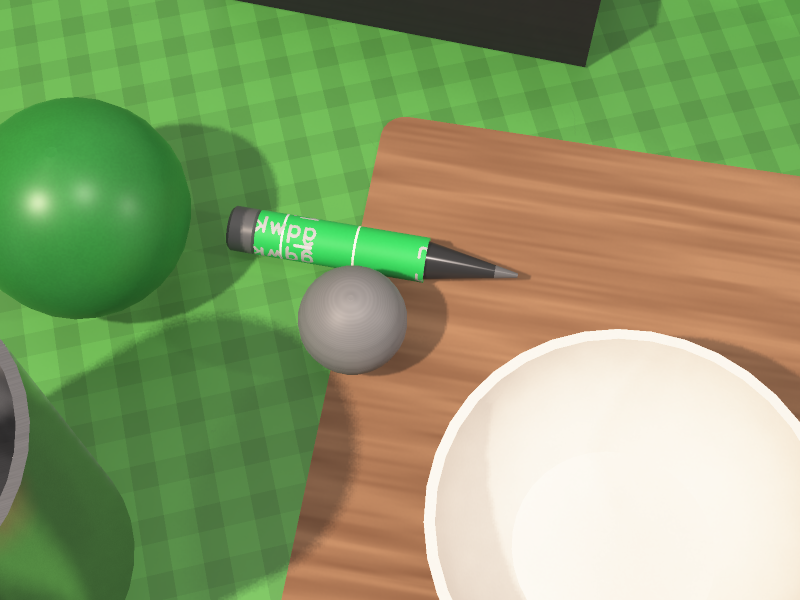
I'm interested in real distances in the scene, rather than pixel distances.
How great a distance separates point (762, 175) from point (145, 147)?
0.20 metres

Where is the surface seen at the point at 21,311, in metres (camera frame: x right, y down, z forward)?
(-0.122, 0.004, 0.396)

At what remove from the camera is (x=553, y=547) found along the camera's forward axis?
1.183ft

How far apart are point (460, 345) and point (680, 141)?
0.353 feet

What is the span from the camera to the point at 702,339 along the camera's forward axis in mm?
392

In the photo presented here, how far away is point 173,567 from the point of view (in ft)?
1.19

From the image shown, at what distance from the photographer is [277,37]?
1.441 feet

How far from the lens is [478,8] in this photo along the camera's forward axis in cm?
41.7

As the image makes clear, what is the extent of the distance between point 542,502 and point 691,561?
0.151ft

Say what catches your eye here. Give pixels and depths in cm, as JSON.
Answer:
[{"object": "marker", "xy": [351, 247], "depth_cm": 38.9}]

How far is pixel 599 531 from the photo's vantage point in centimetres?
36.3

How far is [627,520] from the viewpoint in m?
0.36

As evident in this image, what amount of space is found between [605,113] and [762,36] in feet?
0.22

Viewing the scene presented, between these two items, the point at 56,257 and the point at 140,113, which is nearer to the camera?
the point at 56,257

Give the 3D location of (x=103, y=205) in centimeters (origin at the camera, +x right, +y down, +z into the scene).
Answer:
(-8.3, -2.6, 34.3)

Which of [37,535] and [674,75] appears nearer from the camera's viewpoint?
[37,535]

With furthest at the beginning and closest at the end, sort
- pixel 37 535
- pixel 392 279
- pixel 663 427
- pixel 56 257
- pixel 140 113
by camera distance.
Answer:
1. pixel 140 113
2. pixel 392 279
3. pixel 663 427
4. pixel 56 257
5. pixel 37 535

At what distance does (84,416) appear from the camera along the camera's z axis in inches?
15.03
